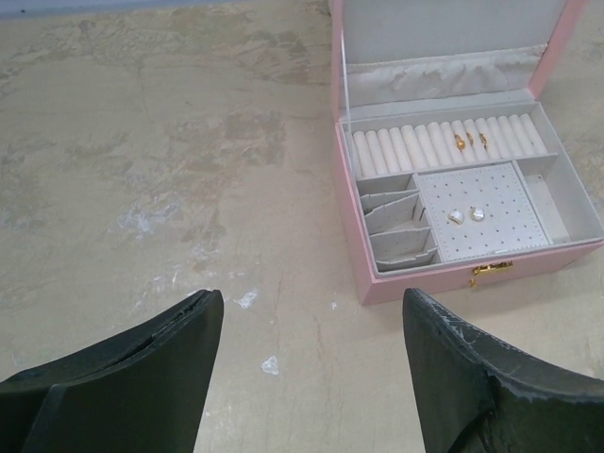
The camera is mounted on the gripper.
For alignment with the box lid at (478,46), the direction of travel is right.
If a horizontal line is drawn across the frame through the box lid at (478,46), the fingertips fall below it.
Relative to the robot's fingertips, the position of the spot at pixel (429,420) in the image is lower.
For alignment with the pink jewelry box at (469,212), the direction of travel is right.
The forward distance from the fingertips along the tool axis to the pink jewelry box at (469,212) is 19 centimeters.
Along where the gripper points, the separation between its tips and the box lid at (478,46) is 32 centimeters.
